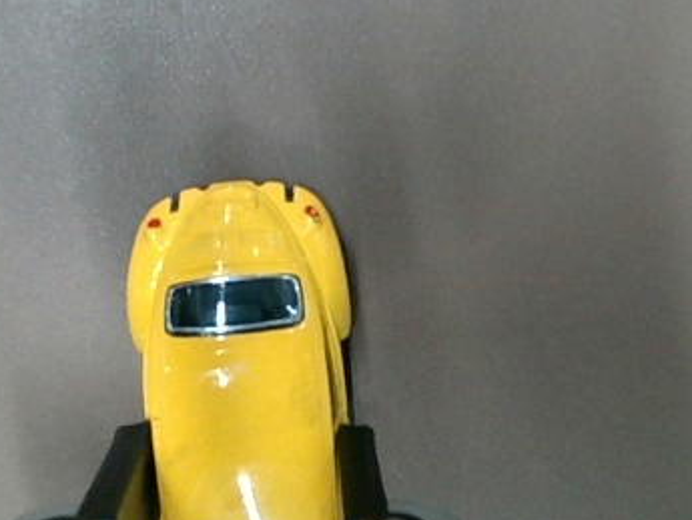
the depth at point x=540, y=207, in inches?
Point x=540, y=207 sits about 7.1 inches away.

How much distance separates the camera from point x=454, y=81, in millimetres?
Estimated at 173 millimetres.

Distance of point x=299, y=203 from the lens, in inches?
Its depth is about 6.4 inches.

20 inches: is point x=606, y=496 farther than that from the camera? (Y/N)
N

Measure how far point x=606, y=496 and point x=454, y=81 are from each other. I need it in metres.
0.107 metres or so.

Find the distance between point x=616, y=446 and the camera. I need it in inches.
Its depth is about 7.7 inches.

